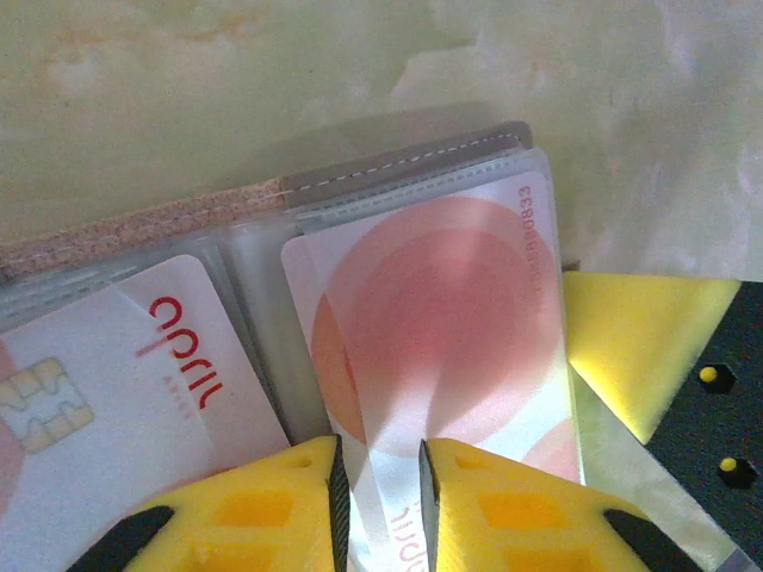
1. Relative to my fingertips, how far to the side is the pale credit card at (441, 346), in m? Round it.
Roughly 0.01 m to the right for the pale credit card at (441, 346).
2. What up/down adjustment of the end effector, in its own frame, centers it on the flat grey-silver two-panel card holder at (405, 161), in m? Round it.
In the gripper frame, the vertical correction needed to align with the flat grey-silver two-panel card holder at (405, 161) is 0.05 m up.
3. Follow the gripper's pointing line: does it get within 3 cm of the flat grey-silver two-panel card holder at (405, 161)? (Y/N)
N
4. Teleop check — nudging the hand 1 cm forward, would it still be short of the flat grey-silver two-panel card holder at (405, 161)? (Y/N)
Y
